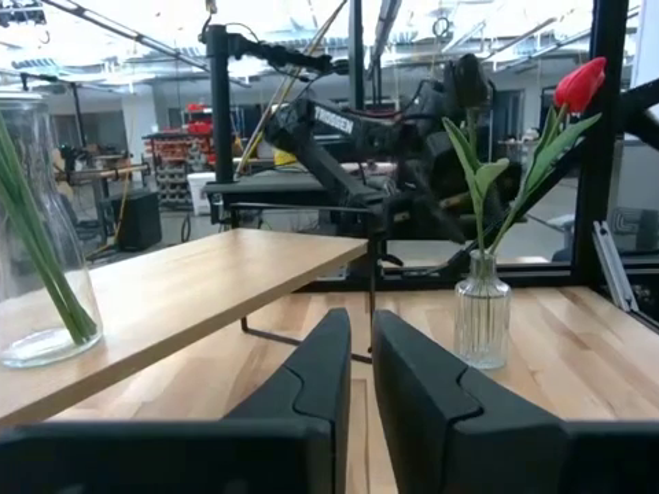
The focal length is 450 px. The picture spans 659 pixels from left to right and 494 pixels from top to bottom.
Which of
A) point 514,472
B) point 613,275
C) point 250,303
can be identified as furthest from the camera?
point 613,275

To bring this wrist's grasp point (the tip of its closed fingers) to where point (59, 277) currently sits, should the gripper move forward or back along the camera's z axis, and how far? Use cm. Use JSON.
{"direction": "forward", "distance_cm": 14.4}

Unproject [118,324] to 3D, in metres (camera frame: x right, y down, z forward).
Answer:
(-0.144, 0.053, 0.299)

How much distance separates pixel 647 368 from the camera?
0.51m

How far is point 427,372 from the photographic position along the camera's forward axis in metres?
0.07

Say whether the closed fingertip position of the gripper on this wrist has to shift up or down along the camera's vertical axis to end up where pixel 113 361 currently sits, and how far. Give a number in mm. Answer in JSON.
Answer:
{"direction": "down", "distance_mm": 46}

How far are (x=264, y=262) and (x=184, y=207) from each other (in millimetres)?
3899

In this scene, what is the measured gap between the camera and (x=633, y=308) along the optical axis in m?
0.66

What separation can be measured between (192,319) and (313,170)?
1.654 feet

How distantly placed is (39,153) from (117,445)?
272 millimetres

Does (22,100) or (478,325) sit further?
(478,325)

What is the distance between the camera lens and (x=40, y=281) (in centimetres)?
24.9

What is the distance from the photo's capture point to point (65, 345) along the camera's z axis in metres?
0.26

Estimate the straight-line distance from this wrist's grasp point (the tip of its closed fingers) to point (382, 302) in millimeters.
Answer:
641

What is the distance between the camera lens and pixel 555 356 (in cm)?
54.6

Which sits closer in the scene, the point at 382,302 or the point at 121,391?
the point at 121,391

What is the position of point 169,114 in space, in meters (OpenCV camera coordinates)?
(-1.479, -1.223, 4.072)

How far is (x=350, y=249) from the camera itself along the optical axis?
0.47 m

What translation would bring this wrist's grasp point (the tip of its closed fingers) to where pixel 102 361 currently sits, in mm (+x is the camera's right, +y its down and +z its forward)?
(-139, 46, 143)

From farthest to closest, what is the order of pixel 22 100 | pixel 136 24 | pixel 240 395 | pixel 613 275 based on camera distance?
pixel 136 24 → pixel 613 275 → pixel 240 395 → pixel 22 100

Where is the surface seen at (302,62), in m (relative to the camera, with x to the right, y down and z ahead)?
(-0.076, -0.522, 1.257)

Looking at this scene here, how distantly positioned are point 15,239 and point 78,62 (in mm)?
4572

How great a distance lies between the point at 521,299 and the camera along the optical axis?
72.5cm

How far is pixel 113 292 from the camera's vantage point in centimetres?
35.9

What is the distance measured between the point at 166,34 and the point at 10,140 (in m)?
4.36

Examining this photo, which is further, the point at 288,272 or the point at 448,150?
the point at 448,150

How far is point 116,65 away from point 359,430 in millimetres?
4447
